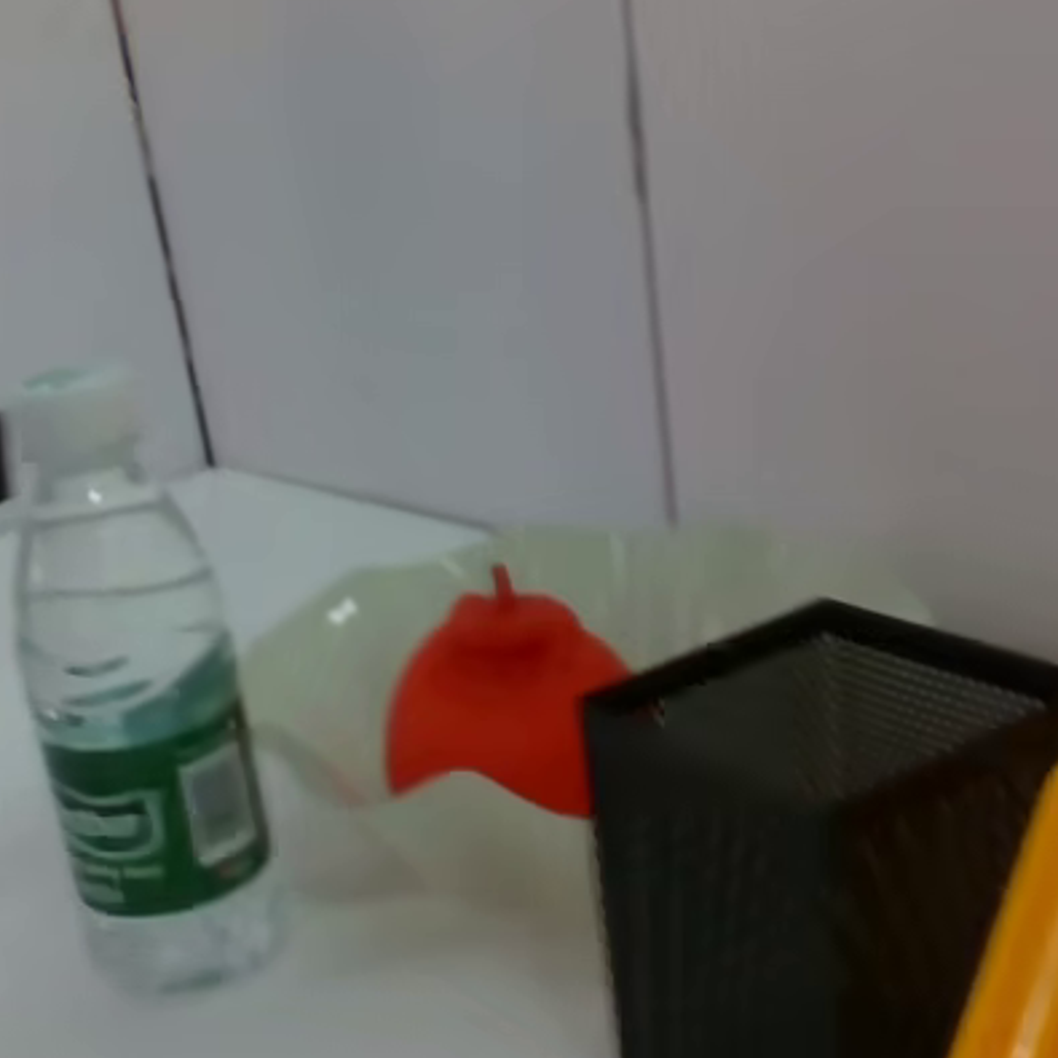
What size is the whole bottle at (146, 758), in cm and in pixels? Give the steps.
Physical size ≈ 17.7 cm
Edges: (69, 369), (192, 986)
Size in the image = √((192 − 69)² + (986 − 369)²) = 629 px
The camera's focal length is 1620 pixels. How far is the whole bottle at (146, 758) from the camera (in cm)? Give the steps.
Depth = focal length × physical size ÷ size in the image = 1620 × 17.7 ÷ 629 = 45.6 cm
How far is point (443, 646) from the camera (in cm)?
51.4
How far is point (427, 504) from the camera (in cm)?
83.8
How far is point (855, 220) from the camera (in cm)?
55.5
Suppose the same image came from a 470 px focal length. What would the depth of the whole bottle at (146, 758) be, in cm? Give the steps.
Depth = focal length × physical size ÷ size in the image = 470 × 17.7 ÷ 629 = 13.2 cm
